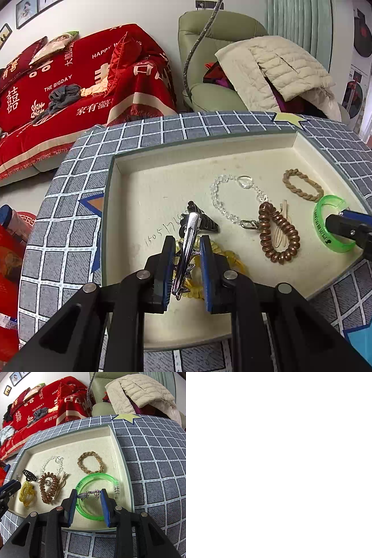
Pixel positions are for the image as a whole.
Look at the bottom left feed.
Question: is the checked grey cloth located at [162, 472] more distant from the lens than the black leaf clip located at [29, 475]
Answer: no

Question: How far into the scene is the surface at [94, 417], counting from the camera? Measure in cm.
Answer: ~31.2 cm

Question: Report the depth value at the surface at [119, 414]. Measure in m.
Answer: ~0.292 m

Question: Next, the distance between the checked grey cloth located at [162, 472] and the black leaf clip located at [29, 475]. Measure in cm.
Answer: ~29.3 cm

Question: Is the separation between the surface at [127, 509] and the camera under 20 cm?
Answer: yes

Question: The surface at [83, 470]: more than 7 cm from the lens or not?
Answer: yes

